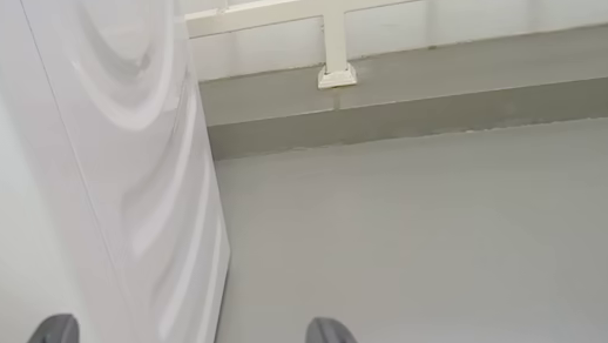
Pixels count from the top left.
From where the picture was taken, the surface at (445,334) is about 645 mm away.
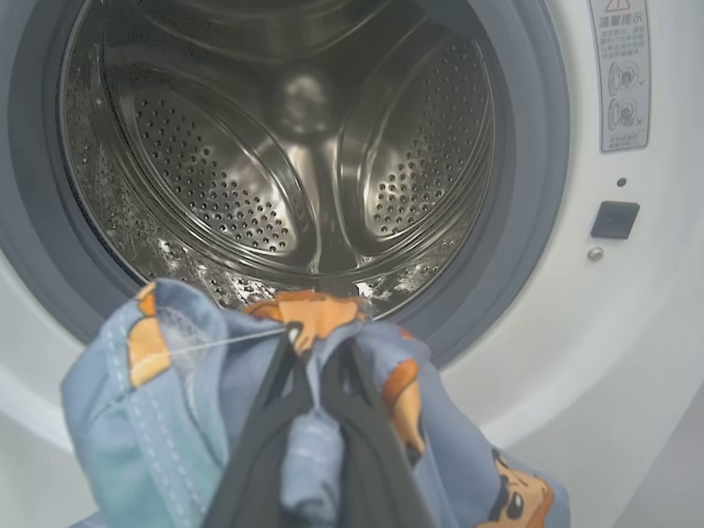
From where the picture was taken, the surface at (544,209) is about 254 mm away.
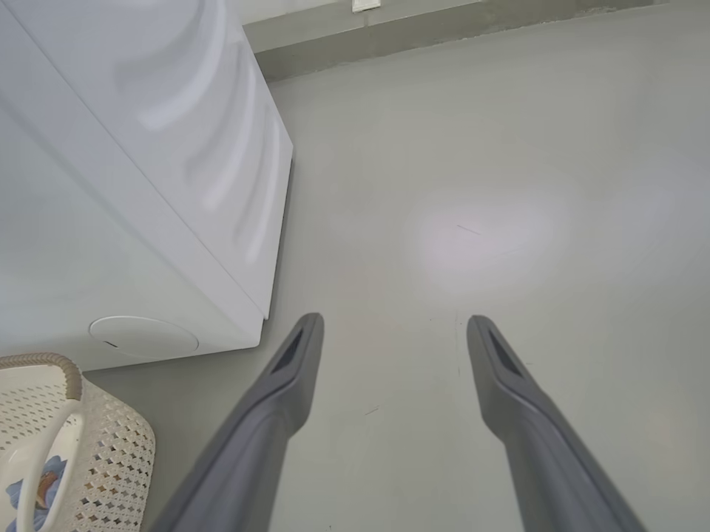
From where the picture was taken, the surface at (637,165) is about 446 mm away.
